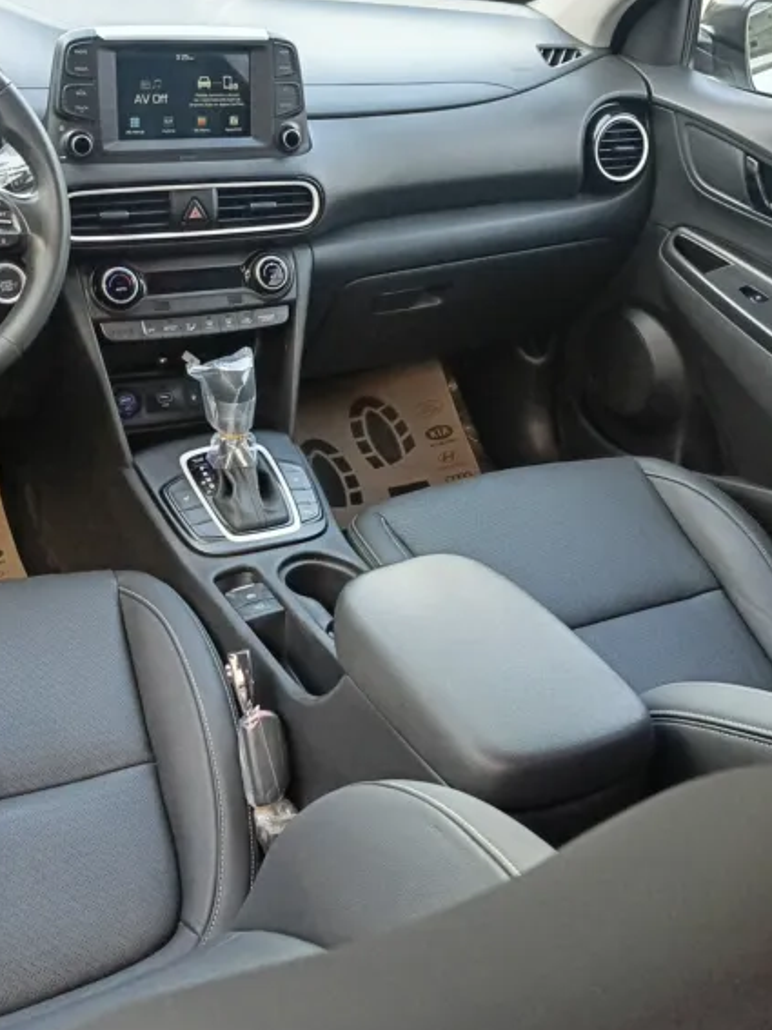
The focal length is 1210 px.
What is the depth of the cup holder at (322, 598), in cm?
129.0
